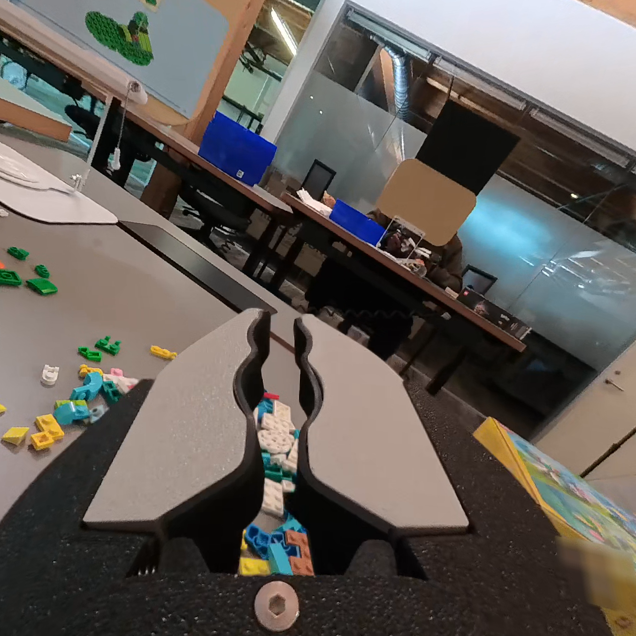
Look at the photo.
For this image, determine the depth of point (x=298, y=547). Tell me briefly.
About 8.1 inches from the camera.
Tell me how far into the scene point (x=32, y=114) sits, measured from the camera. Answer in a sentence.
That's 24.0 inches.
Figure out the depth difference between point (x=151, y=233) and the closer point (x=201, y=302)
Answer in a sentence.
Point (x=151, y=233) is farther by 4.6 inches.
